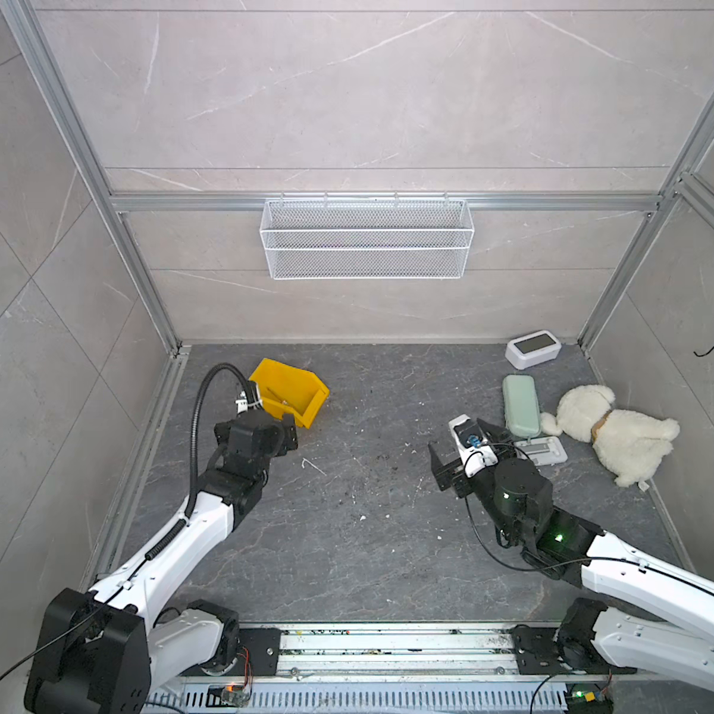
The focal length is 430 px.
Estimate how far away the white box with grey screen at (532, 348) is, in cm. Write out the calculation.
Physical size: about 15.6 cm
Endpoints: (505, 357), (558, 340)
Size in the image = sqrt((558 - 505)^2 + (357 - 340)^2) = 56 px
Depth = focal length * physical size / size in the image = 430 * 15.6 / 56 = 119.8 cm
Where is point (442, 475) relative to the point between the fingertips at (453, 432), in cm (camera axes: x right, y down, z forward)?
-3.3, 5.9, -7.3
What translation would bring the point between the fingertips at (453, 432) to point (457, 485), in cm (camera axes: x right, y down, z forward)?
-1.1, 7.4, -8.0
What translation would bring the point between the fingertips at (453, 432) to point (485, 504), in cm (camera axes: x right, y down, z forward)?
2.4, 9.4, -11.4
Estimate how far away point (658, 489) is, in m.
1.009
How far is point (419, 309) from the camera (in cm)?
119.1
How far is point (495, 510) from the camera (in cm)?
62.6
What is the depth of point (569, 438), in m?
1.022
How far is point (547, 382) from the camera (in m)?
1.153
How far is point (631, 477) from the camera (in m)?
0.925
